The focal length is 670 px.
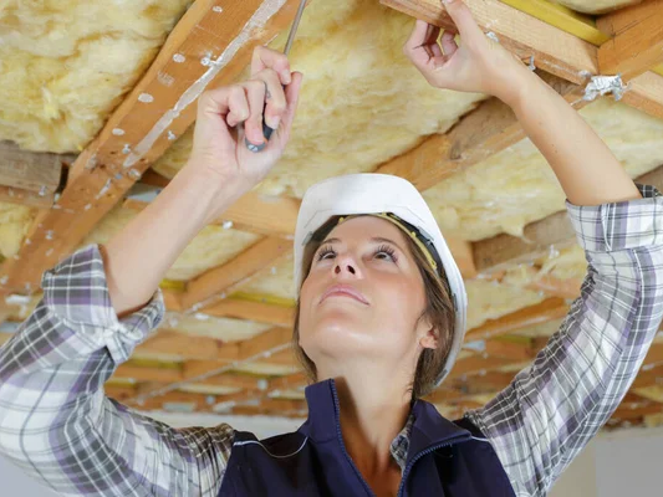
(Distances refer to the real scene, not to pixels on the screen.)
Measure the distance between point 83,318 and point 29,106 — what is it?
48.7 inches

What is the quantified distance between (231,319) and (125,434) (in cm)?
299

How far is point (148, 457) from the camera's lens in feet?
3.03

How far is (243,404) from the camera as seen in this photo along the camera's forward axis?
6.18m

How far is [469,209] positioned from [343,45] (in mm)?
1050

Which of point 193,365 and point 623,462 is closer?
point 193,365

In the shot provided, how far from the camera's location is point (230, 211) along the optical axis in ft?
7.26

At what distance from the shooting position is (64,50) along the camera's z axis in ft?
5.16

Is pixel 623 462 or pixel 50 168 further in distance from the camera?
pixel 623 462

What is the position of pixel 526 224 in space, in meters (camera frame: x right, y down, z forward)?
(0.75, -0.09, 2.57)

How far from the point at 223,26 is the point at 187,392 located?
505cm

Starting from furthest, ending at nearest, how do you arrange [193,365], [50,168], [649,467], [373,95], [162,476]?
[649,467], [193,365], [50,168], [373,95], [162,476]

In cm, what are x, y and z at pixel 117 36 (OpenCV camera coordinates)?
(-48, -48, 153)

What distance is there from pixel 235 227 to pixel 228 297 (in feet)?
3.99

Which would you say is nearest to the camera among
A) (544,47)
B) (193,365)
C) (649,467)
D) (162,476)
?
(162,476)

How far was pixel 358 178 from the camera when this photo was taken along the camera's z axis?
1376 mm

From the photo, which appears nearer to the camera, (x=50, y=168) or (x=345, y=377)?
(x=345, y=377)

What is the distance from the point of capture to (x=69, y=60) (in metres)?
1.61

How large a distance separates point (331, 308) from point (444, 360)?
0.41 metres

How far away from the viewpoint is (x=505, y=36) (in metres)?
1.36

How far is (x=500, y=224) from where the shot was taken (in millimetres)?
2520

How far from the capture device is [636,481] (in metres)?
6.32

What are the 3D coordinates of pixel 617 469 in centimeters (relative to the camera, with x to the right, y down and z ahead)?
(281, 216, 655)
